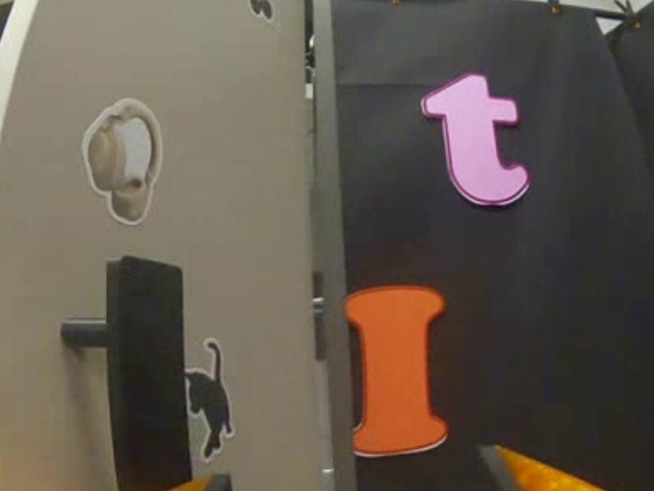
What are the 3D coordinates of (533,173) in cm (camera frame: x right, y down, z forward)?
(35.2, -13.8, 85.3)

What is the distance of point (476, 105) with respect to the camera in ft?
2.890

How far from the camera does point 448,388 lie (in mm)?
769

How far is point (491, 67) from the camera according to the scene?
90.9cm

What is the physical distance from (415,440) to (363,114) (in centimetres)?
59.9

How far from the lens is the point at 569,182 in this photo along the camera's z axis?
85.2 centimetres

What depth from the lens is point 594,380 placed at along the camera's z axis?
0.767 metres

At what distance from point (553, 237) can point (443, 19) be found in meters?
0.521

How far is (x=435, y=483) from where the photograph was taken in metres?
0.733

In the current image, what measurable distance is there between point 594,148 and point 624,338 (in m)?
0.385

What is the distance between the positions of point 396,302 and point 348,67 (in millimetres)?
471

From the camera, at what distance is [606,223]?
2.716 ft

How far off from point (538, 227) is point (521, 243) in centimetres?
4.6

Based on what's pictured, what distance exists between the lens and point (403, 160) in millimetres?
849

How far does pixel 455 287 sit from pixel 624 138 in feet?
1.536

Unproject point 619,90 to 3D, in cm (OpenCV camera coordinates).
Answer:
(57.4, -34.4, 89.2)

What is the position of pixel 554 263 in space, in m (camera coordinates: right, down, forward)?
(0.372, 0.034, 0.814)

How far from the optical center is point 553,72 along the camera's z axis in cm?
91.5
